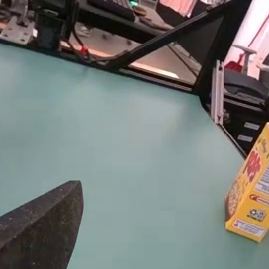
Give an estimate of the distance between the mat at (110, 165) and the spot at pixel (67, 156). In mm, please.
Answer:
53
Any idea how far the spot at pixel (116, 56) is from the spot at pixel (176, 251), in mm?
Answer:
503
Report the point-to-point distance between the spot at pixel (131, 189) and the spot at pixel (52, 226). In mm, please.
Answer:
297
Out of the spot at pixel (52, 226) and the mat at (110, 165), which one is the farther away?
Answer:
mat at (110, 165)
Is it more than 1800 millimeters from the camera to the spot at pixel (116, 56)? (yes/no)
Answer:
no
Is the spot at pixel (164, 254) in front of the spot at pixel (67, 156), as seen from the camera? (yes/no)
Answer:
yes
